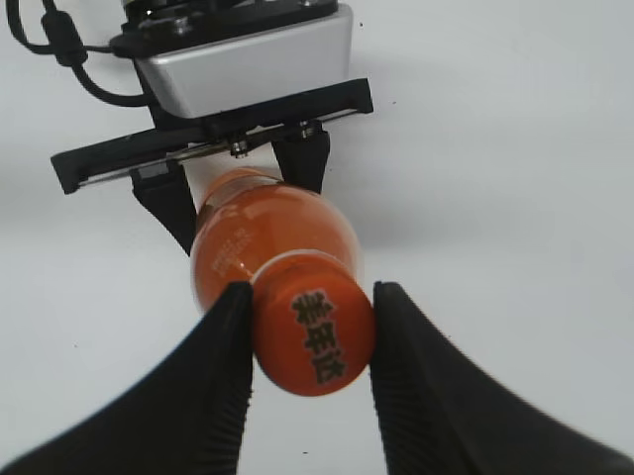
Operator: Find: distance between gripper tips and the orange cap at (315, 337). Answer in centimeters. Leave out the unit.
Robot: 1.3
